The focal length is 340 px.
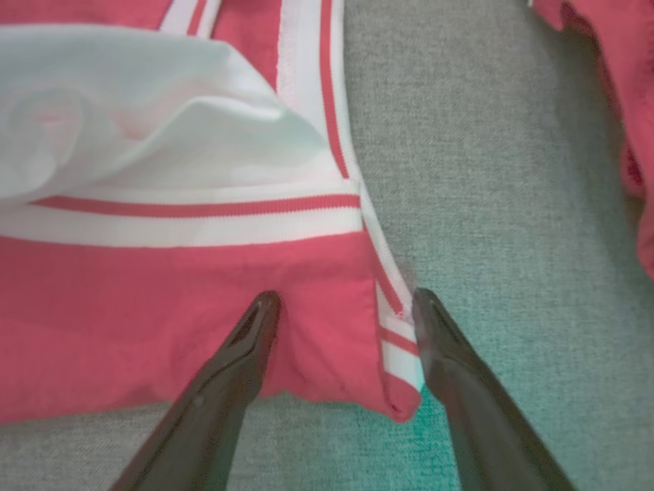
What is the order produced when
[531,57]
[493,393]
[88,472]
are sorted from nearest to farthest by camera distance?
1. [493,393]
2. [88,472]
3. [531,57]

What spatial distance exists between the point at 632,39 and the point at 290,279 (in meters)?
0.11

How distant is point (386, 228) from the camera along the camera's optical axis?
0.11 meters

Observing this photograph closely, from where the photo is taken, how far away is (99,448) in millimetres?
97

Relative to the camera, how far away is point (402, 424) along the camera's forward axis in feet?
0.33

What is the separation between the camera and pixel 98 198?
0.10 meters

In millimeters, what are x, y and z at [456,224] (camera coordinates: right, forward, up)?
(42, 109, 7)

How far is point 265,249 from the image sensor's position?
0.10 metres

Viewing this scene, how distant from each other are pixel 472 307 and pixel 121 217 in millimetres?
113

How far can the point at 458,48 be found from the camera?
4.75 inches

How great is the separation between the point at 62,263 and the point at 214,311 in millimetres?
49

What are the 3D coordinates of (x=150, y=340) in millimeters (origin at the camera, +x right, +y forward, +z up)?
(-52, 99, -28)

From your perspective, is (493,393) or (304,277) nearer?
(493,393)

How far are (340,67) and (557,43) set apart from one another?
0.266 feet

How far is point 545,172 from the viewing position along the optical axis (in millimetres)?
113

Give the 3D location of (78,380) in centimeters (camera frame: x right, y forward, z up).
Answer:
(-7.4, 9.7, -4.0)

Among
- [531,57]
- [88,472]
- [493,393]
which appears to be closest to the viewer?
[493,393]

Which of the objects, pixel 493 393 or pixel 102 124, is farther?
pixel 102 124

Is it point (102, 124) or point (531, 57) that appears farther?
point (531, 57)

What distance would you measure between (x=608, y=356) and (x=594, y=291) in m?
0.02

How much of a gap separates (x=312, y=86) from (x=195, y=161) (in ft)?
0.14

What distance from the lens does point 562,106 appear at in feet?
0.39

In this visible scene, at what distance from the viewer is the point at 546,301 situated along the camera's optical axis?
10.6cm
